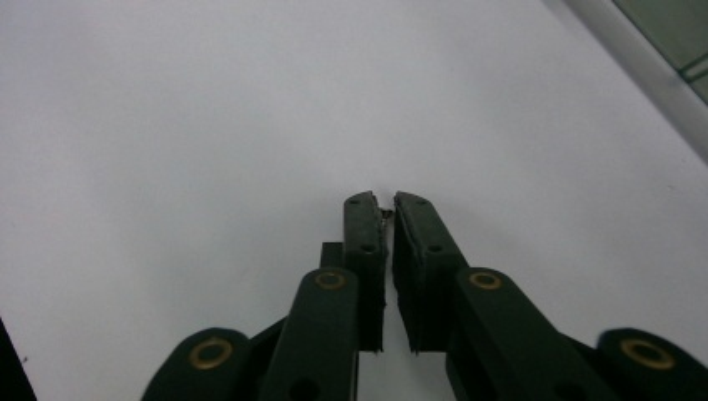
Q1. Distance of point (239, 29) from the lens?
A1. Point (239, 29) sits about 12.8 centimeters away.

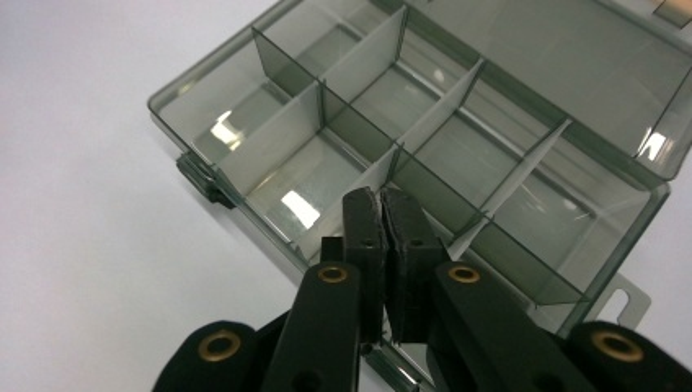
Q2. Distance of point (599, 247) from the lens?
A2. Point (599, 247) sits about 16.6 centimeters away.

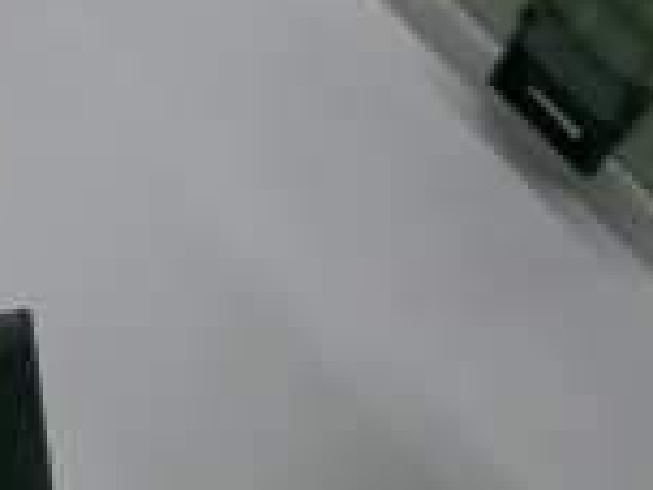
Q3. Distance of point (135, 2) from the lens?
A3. Point (135, 2) sits about 17.9 centimeters away.

